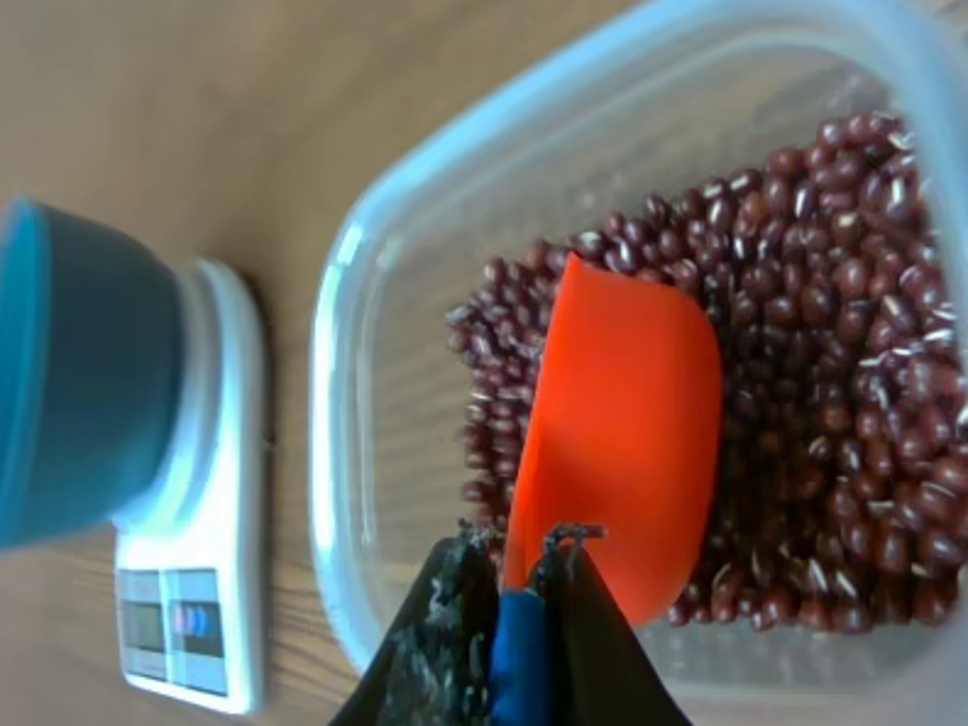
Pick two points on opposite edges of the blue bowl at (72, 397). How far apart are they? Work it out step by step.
True size ≈ 14.0 cm
Edges: (55, 535), (95, 223)
Apparent size = √((95 - 55)² + (535 - 223)²) = 315 px
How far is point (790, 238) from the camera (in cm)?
15.8
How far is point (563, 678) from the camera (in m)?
0.064
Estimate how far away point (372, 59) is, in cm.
36.1
